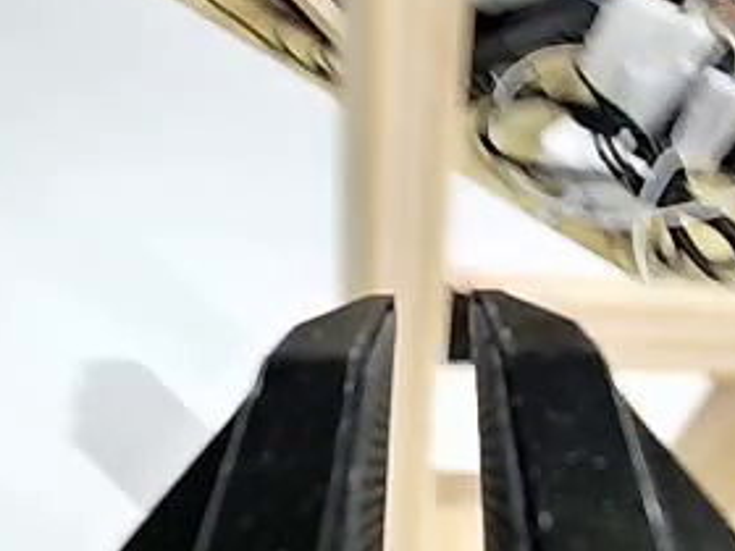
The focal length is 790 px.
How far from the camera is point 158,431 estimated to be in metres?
0.287

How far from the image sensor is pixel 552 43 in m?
0.737

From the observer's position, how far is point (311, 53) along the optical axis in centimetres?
57.8

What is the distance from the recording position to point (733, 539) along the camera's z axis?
0.060m

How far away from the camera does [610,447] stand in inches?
2.54

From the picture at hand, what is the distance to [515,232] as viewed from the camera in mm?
459

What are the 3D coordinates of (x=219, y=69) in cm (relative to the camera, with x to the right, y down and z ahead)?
(-9.2, -12.9, 50.7)

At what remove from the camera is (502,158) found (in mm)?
528

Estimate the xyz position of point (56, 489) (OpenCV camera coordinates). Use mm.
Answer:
(-97, 67, 262)

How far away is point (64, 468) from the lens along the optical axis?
0.881 feet

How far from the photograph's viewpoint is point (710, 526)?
0.198 ft

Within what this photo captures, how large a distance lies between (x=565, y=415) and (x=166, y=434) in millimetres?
240

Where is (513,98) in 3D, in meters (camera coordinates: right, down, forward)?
(0.115, -0.140, 0.616)
